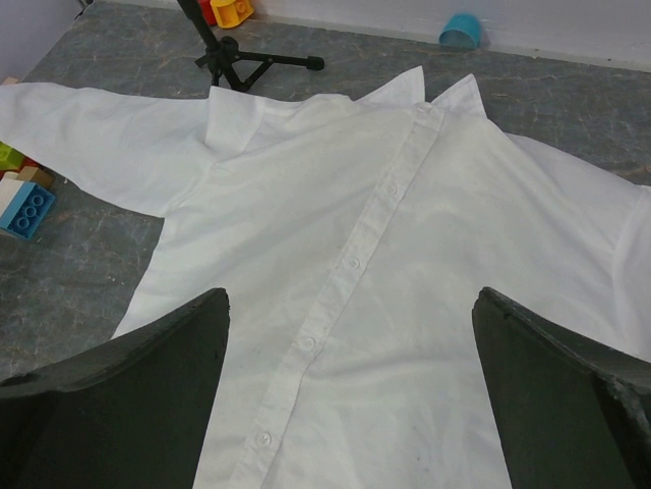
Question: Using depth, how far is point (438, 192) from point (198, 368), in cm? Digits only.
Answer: 33.1

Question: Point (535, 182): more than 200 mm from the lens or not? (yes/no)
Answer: Yes

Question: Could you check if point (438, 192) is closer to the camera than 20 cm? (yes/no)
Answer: No

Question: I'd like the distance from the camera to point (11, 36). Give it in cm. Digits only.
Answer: 76.7

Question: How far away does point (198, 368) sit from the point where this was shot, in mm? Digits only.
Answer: 121

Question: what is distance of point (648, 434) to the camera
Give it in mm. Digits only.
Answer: 57

